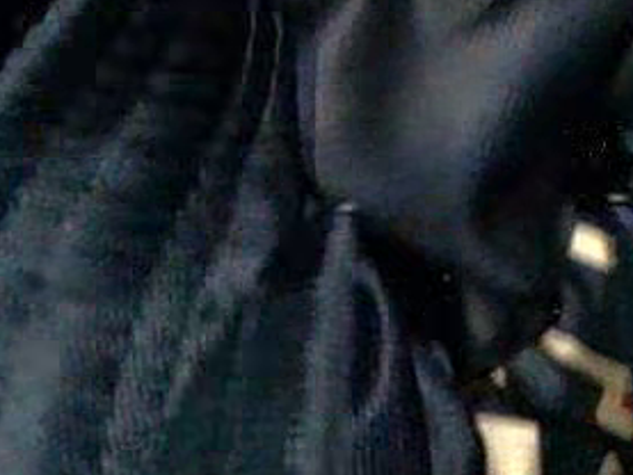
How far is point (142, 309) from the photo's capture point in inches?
3.64

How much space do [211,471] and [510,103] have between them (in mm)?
52

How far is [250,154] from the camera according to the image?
9.9cm

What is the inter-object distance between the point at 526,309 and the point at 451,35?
33 millimetres

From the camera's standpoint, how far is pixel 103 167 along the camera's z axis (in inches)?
3.54

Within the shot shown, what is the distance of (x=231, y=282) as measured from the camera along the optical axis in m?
0.095

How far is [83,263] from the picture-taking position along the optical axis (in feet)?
0.298

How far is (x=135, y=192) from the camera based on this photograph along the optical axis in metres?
0.091

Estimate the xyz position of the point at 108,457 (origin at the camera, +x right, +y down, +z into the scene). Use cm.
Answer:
(-1.9, 2.0, 8.9)

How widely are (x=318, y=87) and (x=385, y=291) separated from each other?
2.6 cm

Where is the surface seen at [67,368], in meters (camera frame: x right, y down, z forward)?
(-0.023, 0.012, 0.090)

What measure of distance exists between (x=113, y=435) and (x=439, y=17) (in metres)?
0.055

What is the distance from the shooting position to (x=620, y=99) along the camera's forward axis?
104 millimetres

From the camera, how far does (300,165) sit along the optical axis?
0.105 meters

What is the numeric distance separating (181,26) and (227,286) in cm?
2.6

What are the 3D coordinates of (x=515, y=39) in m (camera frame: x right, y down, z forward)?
(0.022, -0.022, 0.100)

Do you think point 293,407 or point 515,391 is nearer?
point 293,407

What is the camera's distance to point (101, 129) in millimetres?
89

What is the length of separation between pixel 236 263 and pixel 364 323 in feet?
0.055
